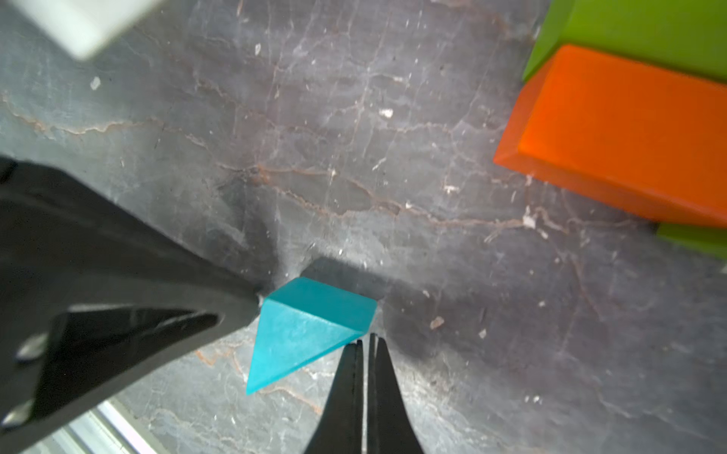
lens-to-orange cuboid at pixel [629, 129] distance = 7 centimeters.
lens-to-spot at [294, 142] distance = 12 centimeters.
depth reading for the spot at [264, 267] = 13 centimeters.
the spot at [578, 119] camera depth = 7 centimeters.
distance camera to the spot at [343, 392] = 7 centimeters.
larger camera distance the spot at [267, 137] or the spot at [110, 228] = The spot at [267, 137].
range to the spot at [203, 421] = 15 centimeters.
